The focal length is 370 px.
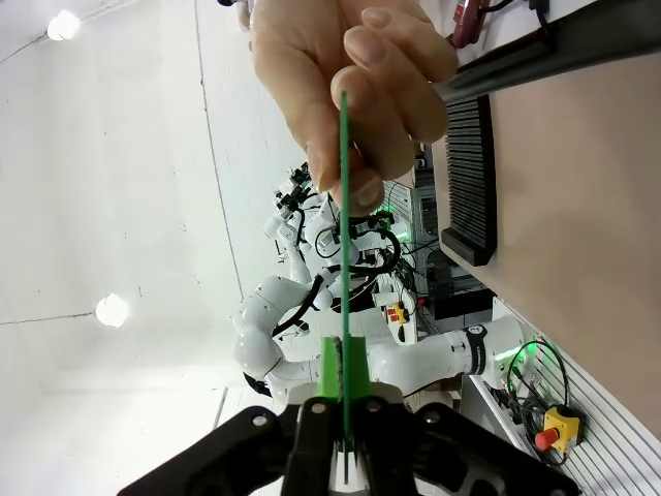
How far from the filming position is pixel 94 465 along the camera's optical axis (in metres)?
2.89

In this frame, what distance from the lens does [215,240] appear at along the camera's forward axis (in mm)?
5202

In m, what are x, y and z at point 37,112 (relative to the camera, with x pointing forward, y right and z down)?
(4.112, -4.520, -2.200)

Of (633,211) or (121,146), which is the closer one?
(633,211)

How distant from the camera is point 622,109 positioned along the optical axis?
277 millimetres

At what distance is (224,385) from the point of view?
4107 mm

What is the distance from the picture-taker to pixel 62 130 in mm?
4315

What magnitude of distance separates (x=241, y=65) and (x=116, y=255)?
3376mm

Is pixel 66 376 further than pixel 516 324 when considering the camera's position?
Yes

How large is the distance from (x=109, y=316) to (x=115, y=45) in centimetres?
375.9

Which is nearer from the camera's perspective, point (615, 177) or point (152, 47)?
point (615, 177)

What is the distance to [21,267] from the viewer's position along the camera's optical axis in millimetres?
4760

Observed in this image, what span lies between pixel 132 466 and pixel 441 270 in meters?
3.41

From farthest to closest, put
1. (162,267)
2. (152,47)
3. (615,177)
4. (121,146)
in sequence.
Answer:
(162,267) → (121,146) → (152,47) → (615,177)

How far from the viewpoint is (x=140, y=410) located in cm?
374.4

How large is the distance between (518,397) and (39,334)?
262.41 inches

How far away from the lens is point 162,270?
526.8cm

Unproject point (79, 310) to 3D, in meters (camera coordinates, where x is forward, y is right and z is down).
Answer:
(5.298, -4.328, 0.938)

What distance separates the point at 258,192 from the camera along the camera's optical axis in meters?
5.02

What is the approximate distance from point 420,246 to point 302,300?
1.03m

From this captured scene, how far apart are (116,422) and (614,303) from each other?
468.7cm

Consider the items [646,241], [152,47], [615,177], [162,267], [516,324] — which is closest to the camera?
[646,241]

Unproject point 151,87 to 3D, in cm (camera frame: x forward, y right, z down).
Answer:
(434.2, -248.6, -230.9)
